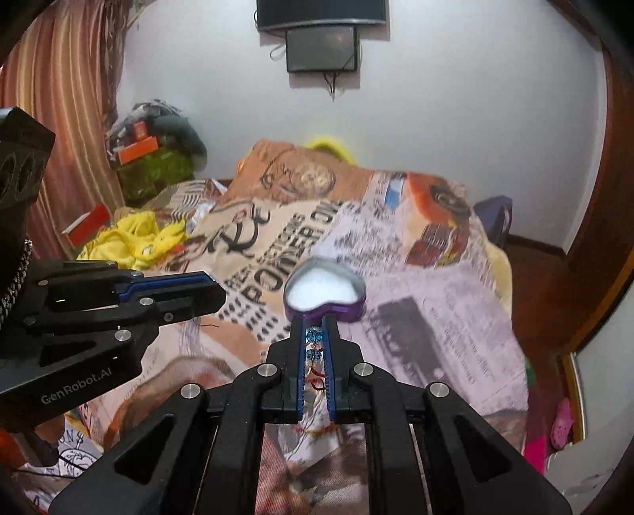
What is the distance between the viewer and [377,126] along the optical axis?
3.924 ft

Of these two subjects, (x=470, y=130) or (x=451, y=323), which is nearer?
(x=451, y=323)

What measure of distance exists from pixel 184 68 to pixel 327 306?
186.2 cm

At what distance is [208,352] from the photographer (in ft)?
0.723

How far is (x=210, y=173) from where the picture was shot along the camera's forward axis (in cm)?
165.6

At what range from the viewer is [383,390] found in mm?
67

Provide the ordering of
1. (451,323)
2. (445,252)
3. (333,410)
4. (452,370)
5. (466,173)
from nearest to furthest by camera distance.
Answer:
(333,410) → (452,370) → (451,323) → (445,252) → (466,173)

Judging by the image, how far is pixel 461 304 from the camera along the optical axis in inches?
11.26

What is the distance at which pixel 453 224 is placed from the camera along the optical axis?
538mm

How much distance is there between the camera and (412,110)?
1074 mm

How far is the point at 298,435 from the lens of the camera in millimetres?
171

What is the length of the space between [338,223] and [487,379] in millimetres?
340

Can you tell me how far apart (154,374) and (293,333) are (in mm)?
200

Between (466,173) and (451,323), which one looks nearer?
(451,323)

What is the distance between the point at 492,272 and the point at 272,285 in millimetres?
423

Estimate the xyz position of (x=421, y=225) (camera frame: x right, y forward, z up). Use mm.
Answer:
(268, 538, 88)

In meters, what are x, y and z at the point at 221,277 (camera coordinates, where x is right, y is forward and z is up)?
(-0.120, 0.323, -0.021)
